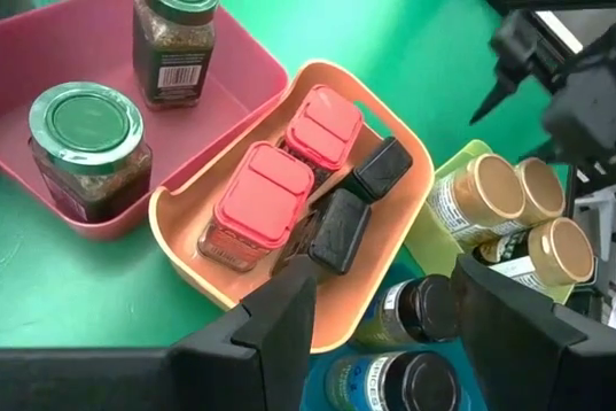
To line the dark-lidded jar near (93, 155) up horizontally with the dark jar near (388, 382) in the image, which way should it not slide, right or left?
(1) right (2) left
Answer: (2)
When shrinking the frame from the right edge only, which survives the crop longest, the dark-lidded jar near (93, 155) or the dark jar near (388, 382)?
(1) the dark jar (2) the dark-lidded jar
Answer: (2)
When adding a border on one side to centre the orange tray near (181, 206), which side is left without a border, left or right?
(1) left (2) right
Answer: (2)
